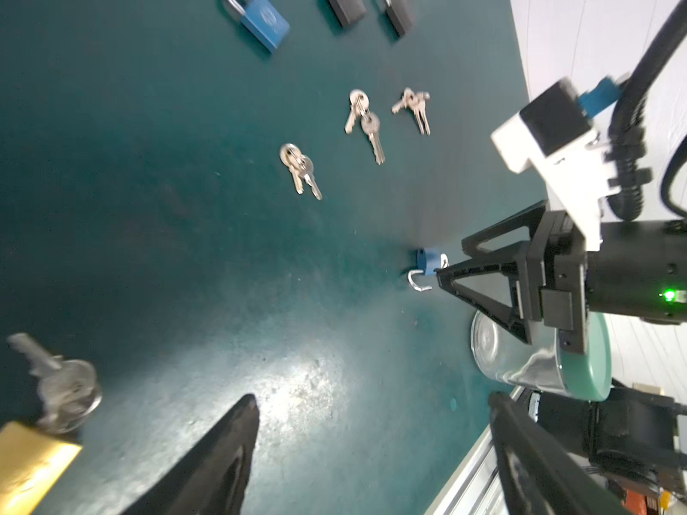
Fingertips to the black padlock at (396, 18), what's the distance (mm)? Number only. 324
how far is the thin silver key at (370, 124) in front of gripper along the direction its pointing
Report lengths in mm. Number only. 209
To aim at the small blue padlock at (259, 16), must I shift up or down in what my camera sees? up
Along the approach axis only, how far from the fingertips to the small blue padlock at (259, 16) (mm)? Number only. 166
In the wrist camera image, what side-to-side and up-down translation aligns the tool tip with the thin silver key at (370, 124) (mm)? 2 to the right, 64 up
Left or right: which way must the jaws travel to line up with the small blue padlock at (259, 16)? left
